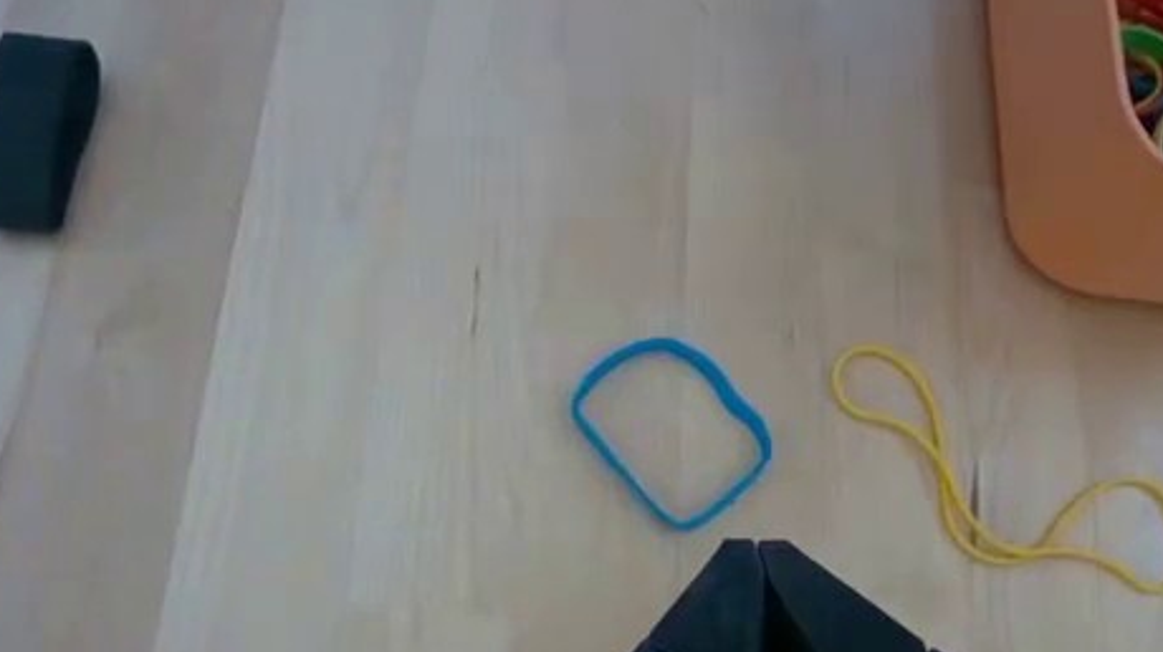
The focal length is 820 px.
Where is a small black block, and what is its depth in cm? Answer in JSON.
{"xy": [39, 102], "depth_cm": 23.0}
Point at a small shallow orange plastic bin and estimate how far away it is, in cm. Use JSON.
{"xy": [1131, 231], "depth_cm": 24.1}
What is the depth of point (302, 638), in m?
0.219
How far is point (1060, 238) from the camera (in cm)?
26.5
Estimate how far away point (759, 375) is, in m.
0.262
